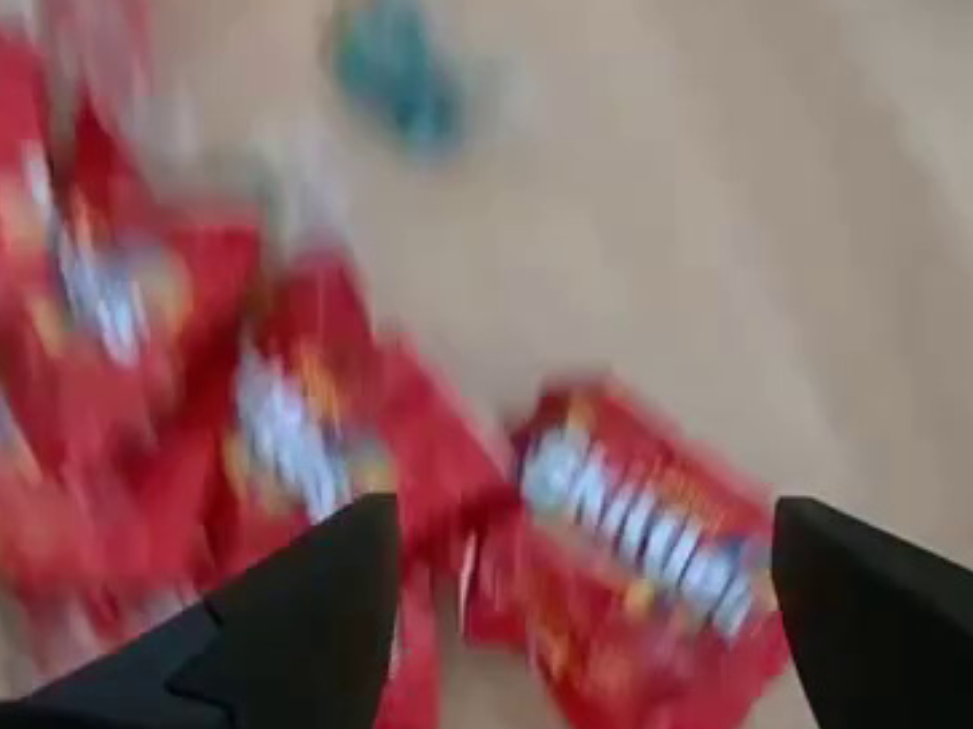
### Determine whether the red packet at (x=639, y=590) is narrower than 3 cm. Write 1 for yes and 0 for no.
0

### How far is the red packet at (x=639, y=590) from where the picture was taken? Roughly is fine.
0.18 m

